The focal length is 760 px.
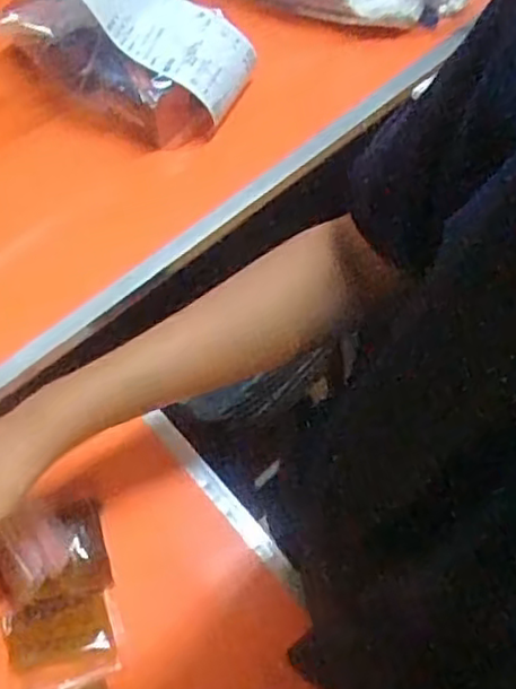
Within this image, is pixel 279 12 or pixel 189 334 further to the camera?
pixel 279 12

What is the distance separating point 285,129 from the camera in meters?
0.75

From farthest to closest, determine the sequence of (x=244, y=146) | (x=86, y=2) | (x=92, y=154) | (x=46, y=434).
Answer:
(x=244, y=146) > (x=92, y=154) > (x=86, y=2) > (x=46, y=434)

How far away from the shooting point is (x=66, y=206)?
0.69 meters

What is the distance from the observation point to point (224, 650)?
569 millimetres

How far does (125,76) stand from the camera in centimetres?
60.8

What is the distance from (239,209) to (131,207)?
141mm

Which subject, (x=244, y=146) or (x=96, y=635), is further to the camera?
(x=244, y=146)

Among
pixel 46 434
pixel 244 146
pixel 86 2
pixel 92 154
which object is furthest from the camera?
pixel 244 146

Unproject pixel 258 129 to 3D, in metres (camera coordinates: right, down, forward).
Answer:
(0.000, -0.212, 0.741)

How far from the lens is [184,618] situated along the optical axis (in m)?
0.58

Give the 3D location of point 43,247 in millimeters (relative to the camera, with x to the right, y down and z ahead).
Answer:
(-201, -91, 704)

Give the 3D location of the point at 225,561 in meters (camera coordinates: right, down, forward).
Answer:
(-0.026, 0.168, 0.597)

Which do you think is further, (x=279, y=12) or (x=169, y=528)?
(x=279, y=12)

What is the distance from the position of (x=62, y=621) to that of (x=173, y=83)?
16.83 inches

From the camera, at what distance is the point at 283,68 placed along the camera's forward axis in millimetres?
729

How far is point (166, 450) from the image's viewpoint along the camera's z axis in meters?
0.63

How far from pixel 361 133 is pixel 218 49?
14.8 cm

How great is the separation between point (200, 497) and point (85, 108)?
1.111 ft

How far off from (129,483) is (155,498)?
2.5cm

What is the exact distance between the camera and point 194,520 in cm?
60.9

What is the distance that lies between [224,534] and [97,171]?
33.5 cm

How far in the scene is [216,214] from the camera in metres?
0.61
